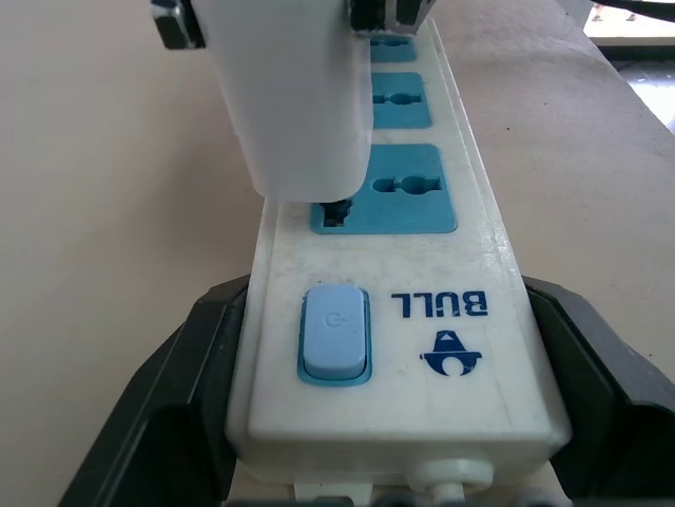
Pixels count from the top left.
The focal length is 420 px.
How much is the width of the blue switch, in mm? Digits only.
13
